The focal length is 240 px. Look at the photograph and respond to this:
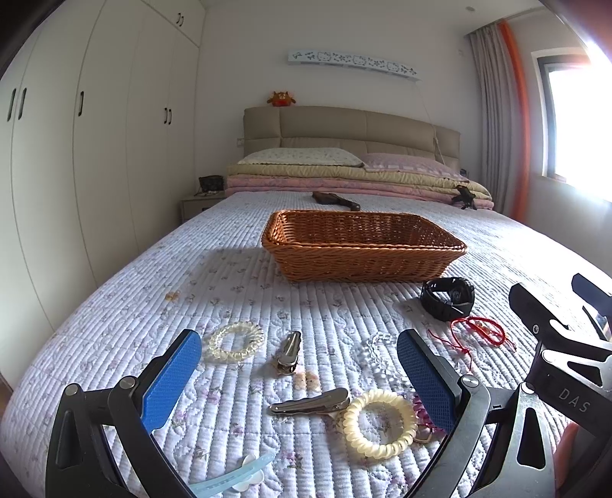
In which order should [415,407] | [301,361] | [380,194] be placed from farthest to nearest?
1. [380,194]
2. [301,361]
3. [415,407]

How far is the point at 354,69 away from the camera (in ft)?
4.861

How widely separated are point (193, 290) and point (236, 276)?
0.065 m

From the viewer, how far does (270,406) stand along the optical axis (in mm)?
145

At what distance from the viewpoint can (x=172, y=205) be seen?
1.551 m

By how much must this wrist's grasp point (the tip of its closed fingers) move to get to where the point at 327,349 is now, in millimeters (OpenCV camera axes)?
(25, 44, 74)

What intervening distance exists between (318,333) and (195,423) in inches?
5.54

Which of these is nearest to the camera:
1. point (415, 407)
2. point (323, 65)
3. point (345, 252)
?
point (415, 407)

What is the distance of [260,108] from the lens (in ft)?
5.089

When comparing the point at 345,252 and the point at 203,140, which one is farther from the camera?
the point at 203,140

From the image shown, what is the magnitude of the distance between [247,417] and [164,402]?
0.306ft

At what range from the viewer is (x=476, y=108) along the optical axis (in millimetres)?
1508

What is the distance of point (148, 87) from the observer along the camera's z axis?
0.946 m

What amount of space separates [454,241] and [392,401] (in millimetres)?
265

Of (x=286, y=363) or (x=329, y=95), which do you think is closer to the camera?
(x=286, y=363)

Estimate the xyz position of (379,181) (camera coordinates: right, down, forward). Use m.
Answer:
(0.433, -0.449, 1.202)

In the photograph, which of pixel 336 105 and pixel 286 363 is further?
pixel 336 105

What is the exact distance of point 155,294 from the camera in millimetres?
275

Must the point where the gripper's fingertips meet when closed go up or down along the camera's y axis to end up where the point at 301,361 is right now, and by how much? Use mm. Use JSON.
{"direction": "down", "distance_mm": 50}

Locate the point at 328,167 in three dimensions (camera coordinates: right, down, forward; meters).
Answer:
(0.147, -0.513, 1.199)

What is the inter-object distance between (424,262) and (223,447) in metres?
0.297

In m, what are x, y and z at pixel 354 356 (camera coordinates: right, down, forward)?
(0.047, 0.083, 0.195)

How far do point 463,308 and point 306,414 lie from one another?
205 mm

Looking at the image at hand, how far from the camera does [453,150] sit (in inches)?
63.49

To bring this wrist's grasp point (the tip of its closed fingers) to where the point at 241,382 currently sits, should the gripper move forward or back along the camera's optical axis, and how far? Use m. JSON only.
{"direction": "forward", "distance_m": 0.035}

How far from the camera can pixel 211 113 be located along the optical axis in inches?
64.82

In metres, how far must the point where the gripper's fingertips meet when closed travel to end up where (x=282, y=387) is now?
0.070
